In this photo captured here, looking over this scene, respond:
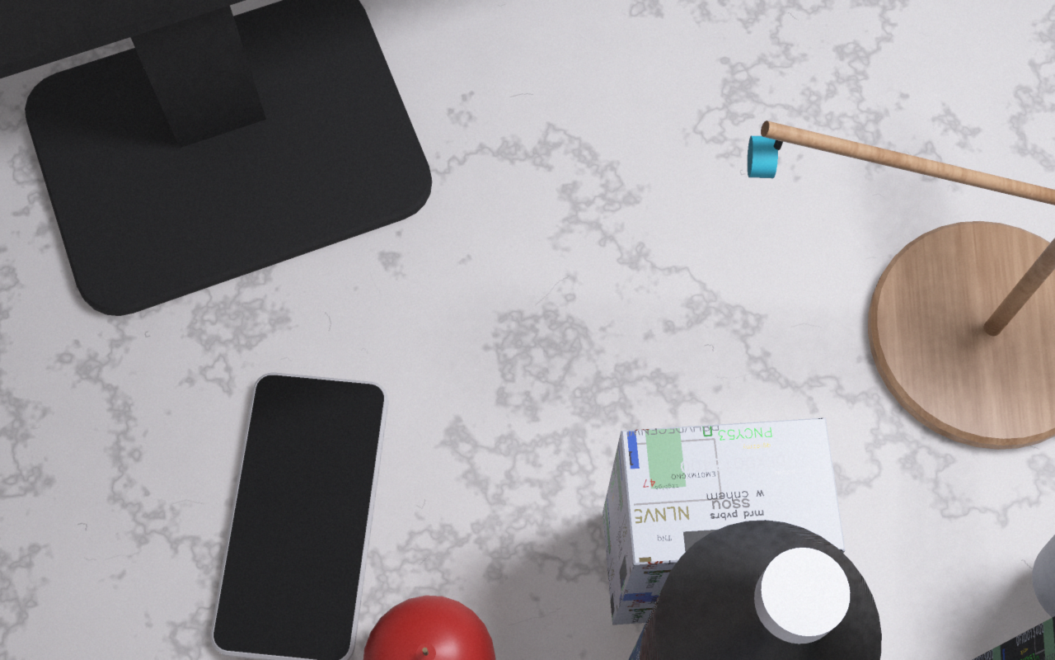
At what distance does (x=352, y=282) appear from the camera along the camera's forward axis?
87.6 centimetres

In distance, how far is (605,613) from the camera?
2.645 feet

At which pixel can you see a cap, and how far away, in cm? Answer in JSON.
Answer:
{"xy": [761, 157], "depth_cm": 65.4}

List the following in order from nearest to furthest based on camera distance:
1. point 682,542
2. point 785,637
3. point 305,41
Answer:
point 785,637 < point 682,542 < point 305,41

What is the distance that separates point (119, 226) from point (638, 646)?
417mm

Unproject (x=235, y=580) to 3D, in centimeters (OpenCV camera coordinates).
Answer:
(-15.9, 13.6, 80.3)

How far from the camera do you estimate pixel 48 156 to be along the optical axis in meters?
0.89

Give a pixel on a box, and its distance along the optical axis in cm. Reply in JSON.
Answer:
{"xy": [708, 495], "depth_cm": 67.0}

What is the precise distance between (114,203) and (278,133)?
0.349 ft

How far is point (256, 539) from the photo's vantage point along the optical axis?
2.661ft

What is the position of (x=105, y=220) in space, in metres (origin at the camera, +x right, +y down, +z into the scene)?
(-0.251, -0.065, 0.878)

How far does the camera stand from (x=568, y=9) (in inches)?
37.21

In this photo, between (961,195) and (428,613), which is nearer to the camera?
(428,613)

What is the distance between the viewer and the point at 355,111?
2.972 feet

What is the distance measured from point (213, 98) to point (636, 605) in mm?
381

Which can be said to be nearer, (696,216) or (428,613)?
(428,613)

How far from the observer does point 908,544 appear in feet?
2.69

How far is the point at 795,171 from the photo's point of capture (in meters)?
0.91

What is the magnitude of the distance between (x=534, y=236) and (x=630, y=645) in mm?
249
